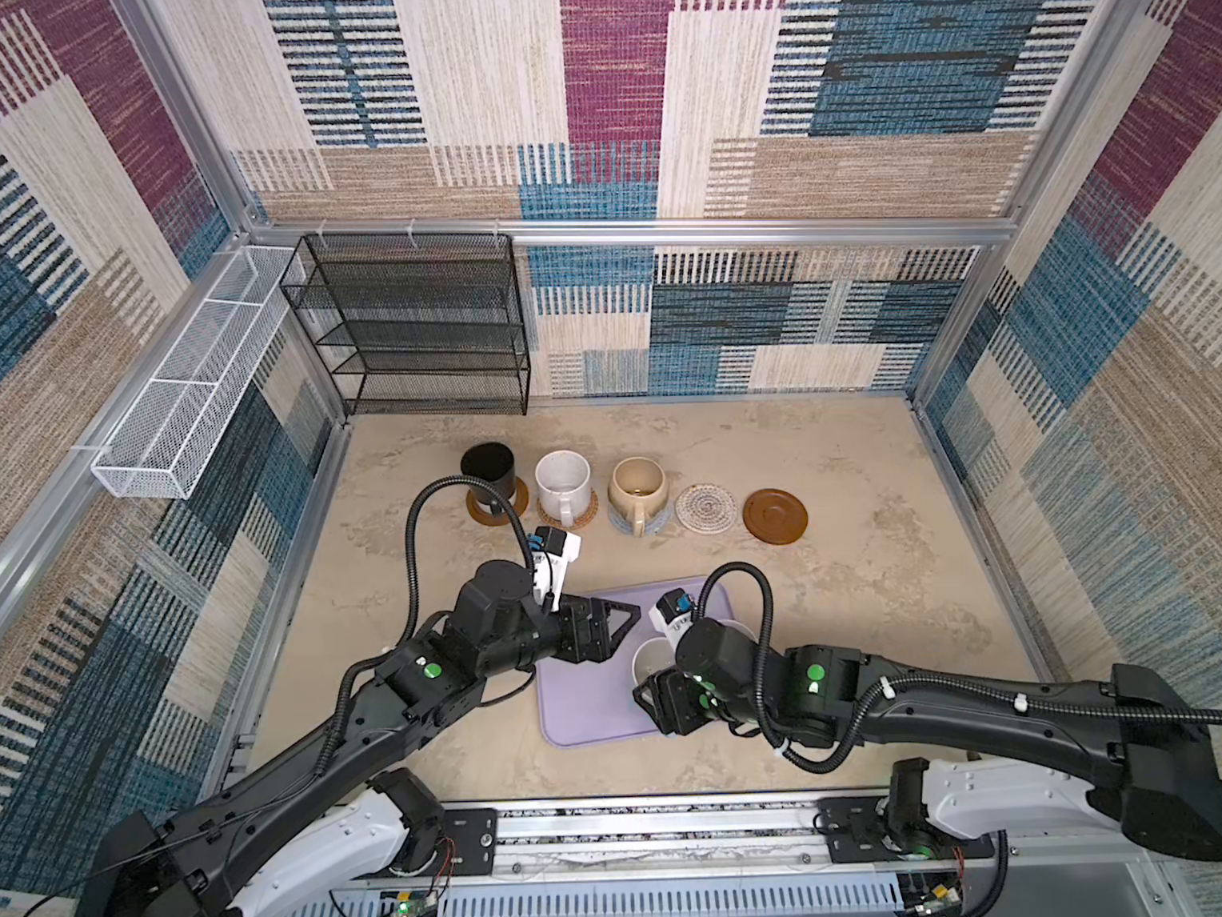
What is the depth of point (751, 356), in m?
1.201
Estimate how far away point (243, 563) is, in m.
0.942
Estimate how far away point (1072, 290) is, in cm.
85.6
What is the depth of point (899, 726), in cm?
50.8
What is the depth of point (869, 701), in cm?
51.3
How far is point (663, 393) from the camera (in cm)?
126.0
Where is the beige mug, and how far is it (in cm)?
(638, 484), 103.6 cm
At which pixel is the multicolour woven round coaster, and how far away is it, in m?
(703, 508), 1.055 m
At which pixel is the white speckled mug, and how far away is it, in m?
(562, 478), 1.039 m
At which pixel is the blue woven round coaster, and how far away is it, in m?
(653, 525), 1.036 m
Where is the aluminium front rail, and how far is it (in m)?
(544, 858), 0.741 m
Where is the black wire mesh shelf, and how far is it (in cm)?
(397, 322), 111.4 cm
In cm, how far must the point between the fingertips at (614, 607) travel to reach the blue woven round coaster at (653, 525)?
30.2
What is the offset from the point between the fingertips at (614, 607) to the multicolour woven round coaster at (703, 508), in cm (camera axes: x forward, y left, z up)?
30.4, -15.8, 9.8
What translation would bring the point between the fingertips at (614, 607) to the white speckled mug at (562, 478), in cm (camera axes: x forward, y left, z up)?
28.8, 8.6, 15.0
